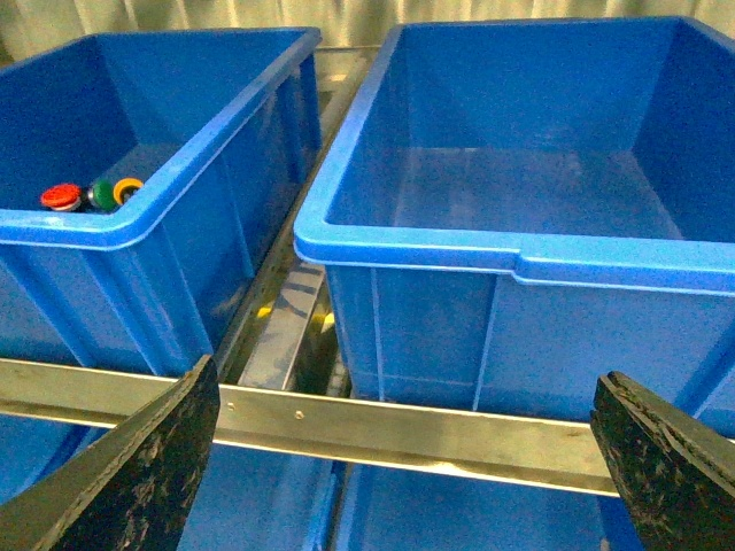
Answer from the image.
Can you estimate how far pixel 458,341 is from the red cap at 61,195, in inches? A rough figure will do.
22 in.
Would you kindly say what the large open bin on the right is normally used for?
Storing or holding items
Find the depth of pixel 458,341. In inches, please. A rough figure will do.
11 in.
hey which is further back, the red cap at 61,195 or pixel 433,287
The red cap at 61,195.
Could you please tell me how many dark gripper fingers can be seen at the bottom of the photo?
There are two gripper fingers in view.
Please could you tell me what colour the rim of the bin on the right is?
The rim of the bin is blue.
